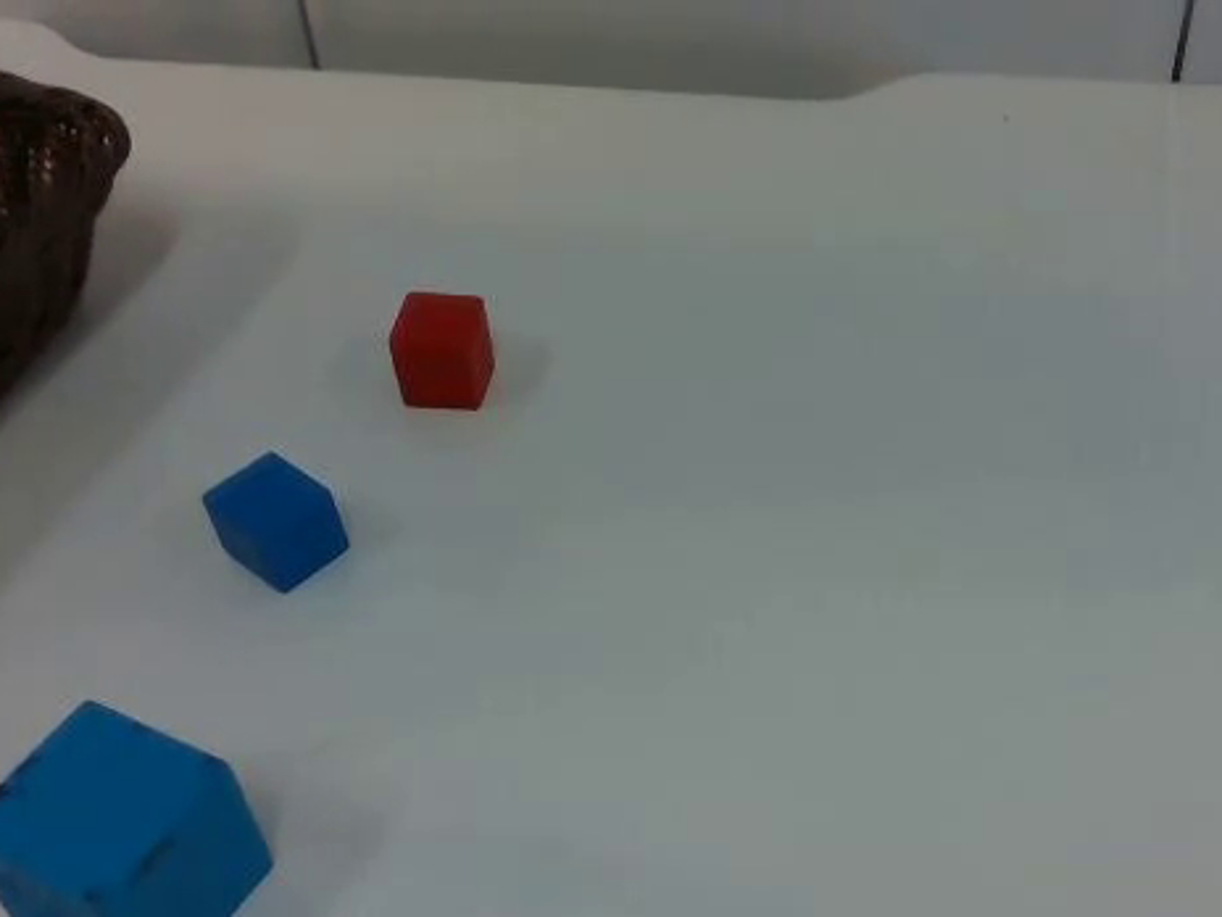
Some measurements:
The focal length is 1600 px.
Q1. Determine whether the small red cube at (443, 349) is narrower than 2 in. (yes/no)
A1. Yes.

Q2. is the small blue cube at (277, 517) thinner than 3.9 in across
(yes/no)
A2. Yes.

Q3. Q: distance between the small red cube at (443, 349) and the small blue cube at (277, 517)? [inches] Round it. Number only.
A3. 4

Q4. Who's farther from the camera here, the small red cube at (443, 349) or the big blue cube at (117, 844)?
A4. small red cube

